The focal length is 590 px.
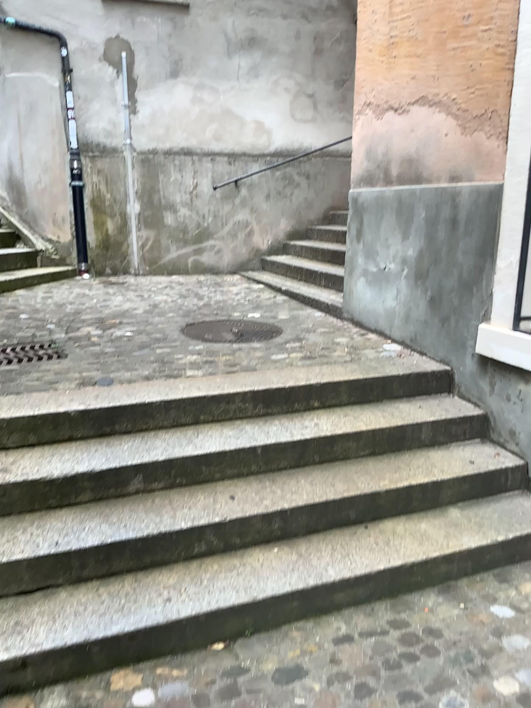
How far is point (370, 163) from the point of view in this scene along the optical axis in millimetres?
3982

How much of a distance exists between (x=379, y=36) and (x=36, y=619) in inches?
146

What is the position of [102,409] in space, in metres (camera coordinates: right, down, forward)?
(-0.76, 0.30, 2.76)

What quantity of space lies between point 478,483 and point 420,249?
4.64 feet

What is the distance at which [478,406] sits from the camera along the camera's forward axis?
3186mm

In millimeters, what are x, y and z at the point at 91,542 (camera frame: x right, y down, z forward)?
(-643, 727, 2189)

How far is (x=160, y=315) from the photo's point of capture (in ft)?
15.5

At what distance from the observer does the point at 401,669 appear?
202 centimetres

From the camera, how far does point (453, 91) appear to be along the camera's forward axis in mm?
3143

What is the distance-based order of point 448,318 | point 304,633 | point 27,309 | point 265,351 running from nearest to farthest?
point 304,633
point 448,318
point 265,351
point 27,309

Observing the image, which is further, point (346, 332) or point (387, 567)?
point (346, 332)

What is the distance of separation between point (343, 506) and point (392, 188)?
2120 millimetres

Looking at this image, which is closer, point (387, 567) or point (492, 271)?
point (387, 567)

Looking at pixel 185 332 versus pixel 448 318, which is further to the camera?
pixel 185 332

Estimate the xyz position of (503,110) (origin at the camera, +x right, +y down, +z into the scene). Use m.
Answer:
(1.14, -1.12, 2.81)

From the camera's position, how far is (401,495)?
8.81 ft

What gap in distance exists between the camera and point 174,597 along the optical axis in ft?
7.00

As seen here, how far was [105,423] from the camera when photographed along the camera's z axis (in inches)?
109

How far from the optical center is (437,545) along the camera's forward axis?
2.51 m

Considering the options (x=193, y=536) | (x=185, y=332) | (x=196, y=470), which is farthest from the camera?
(x=185, y=332)

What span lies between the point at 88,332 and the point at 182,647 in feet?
8.61

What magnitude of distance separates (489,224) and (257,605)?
2094 mm

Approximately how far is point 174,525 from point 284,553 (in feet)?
1.55
